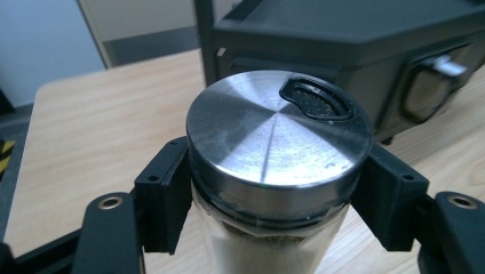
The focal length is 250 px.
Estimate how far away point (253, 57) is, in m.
0.183
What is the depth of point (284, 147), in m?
0.065
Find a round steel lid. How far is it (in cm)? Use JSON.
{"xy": [280, 136], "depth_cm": 6.8}
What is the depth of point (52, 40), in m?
1.148
